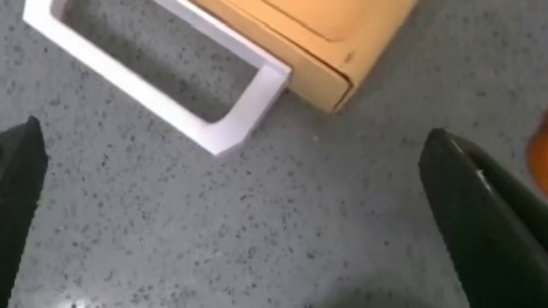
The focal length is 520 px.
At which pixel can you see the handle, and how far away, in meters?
(157, 45), 0.314 meters

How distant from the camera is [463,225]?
11.1 centimetres

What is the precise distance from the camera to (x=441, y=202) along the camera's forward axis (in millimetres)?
122

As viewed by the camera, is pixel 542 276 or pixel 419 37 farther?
pixel 419 37

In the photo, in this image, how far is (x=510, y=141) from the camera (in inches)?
12.46

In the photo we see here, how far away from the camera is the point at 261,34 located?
0.246 meters

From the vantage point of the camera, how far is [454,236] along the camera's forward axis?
0.381 feet

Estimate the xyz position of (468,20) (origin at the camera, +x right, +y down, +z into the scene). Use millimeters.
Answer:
(111, -78, 324)

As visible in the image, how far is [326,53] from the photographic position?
237 millimetres

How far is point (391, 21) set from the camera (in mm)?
243

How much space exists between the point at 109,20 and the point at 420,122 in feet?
0.643

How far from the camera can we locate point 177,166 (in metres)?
0.306

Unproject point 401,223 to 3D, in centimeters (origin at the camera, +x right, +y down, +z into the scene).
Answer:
(7.1, 4.0, 30.8)

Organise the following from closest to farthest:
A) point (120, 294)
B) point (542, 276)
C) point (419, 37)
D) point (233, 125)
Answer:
point (542, 276)
point (233, 125)
point (120, 294)
point (419, 37)

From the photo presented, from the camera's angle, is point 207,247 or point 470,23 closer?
point 207,247

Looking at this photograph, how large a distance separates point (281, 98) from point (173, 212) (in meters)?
0.093

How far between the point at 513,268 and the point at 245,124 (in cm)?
18.5

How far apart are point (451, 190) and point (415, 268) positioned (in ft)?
0.662
